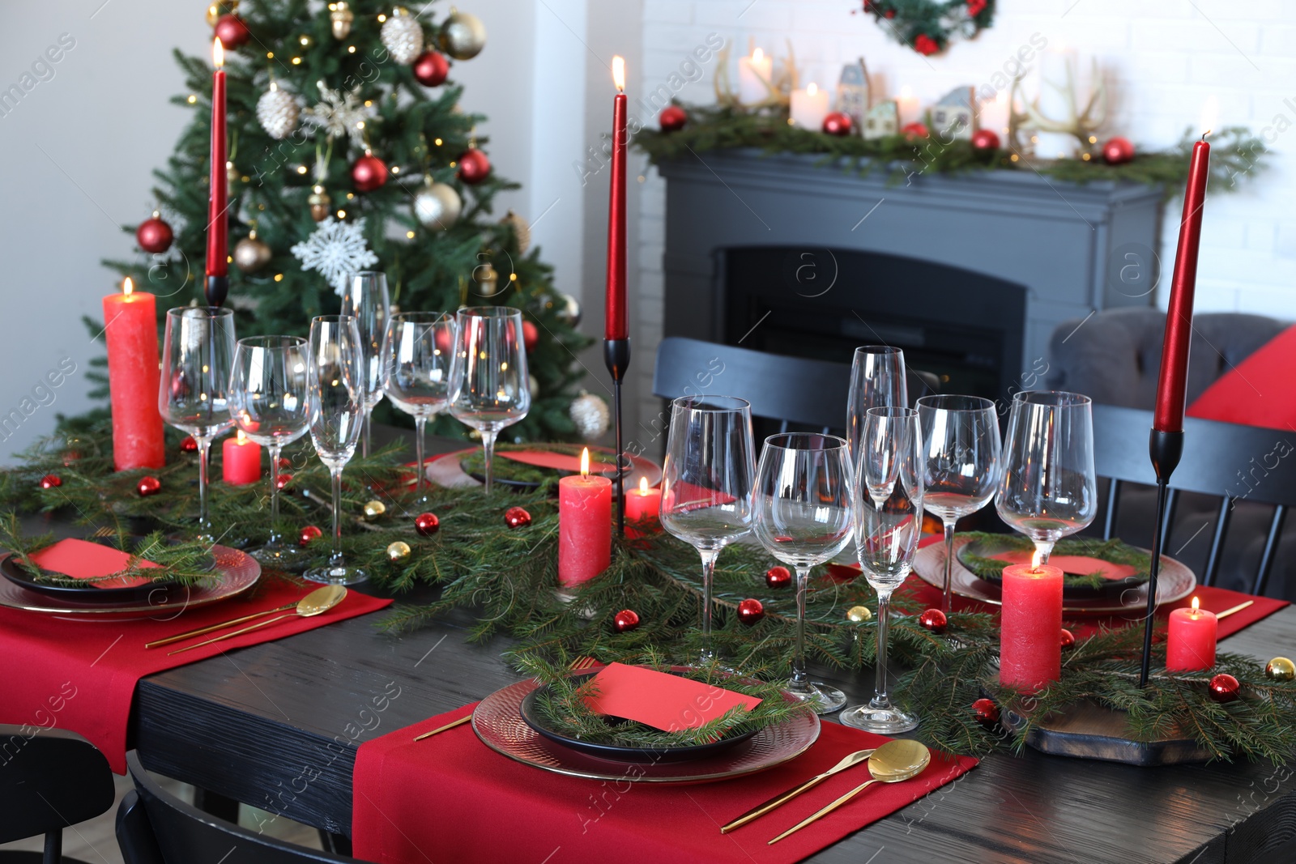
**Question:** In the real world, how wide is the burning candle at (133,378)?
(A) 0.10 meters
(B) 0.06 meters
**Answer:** (B)

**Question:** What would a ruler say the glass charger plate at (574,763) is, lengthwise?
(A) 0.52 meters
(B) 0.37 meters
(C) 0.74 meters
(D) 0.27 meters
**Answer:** (D)

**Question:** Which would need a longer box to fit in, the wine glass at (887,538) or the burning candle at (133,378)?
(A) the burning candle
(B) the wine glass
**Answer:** (B)

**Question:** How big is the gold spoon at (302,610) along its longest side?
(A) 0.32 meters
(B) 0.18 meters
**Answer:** (B)

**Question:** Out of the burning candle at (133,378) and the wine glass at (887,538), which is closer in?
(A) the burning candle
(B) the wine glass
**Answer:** (B)

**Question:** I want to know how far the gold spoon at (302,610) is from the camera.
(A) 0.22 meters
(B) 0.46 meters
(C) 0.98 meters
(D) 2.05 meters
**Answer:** (D)

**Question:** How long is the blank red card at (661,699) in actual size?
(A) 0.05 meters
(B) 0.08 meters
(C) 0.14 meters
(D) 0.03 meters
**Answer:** (C)

